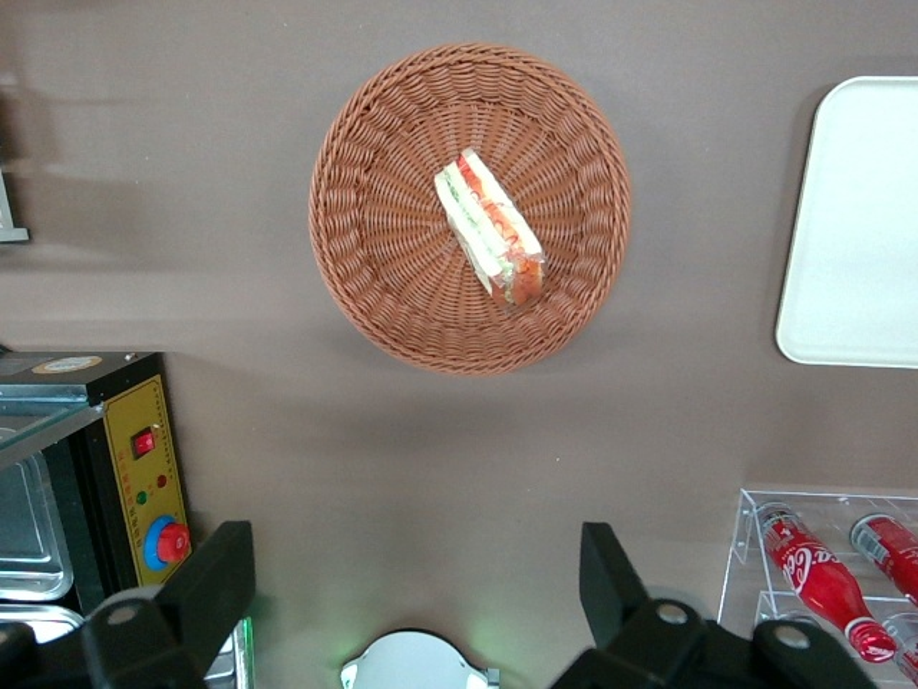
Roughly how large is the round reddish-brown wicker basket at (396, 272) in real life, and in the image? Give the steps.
Actual size ~ 28.8 cm
Edge pixels: (469, 45), (469, 373)
Apparent size = 373 - 45 = 328 px
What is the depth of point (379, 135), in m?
0.523
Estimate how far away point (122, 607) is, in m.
0.108
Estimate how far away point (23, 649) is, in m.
0.097
